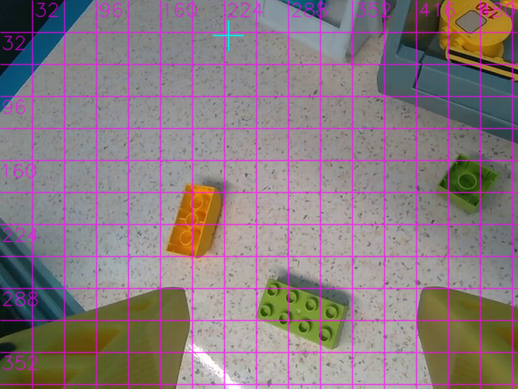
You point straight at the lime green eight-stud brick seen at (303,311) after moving 0.3cm to the right and 14.1cm down.
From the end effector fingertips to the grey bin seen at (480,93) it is 22.4cm.
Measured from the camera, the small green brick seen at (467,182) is 27.3cm away.
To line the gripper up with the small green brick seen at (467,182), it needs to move 12.7cm to the right.
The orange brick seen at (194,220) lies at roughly 32.8cm from the camera.
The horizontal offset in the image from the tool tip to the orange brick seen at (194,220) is 9.5cm to the left.
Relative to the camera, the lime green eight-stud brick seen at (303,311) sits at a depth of 26.8cm.
